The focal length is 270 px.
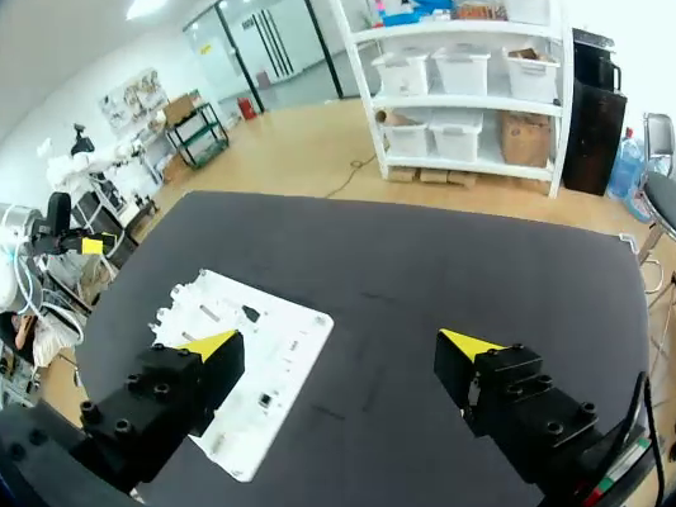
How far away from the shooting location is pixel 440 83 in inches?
43.19

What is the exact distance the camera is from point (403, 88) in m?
1.134

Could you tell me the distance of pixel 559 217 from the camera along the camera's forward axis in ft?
3.315

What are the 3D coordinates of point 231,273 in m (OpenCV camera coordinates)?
(-0.197, 0.037, 0.470)

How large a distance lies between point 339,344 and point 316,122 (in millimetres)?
2656

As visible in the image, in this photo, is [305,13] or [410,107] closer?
[410,107]

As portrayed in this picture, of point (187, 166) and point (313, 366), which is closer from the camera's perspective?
point (313, 366)

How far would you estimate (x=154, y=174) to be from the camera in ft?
9.082

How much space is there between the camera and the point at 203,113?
2503mm

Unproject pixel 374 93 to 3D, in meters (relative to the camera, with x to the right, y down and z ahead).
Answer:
(0.359, -1.629, 2.363)

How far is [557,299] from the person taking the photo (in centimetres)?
25.5

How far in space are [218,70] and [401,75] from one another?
10.531ft

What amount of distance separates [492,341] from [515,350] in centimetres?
22.3

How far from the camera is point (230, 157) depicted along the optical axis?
264.7 cm

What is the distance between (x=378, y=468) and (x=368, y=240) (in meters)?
0.325

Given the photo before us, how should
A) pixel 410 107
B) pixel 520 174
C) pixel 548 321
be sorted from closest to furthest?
pixel 548 321, pixel 520 174, pixel 410 107

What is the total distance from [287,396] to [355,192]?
1.427 meters

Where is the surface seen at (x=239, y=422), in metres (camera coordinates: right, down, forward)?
(-0.129, 0.219, 0.279)

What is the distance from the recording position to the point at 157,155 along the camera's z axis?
277.9 centimetres

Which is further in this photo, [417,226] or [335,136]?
[335,136]

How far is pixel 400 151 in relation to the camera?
145.9 cm

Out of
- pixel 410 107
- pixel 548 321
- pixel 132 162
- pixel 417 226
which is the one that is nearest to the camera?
pixel 548 321

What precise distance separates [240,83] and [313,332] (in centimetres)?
385.2
